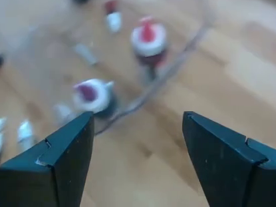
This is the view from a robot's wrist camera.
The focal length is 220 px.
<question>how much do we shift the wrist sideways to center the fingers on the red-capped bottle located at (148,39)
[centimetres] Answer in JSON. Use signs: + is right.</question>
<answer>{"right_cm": 1.0}</answer>
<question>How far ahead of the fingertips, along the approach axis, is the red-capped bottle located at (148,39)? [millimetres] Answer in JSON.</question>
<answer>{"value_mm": 89}</answer>
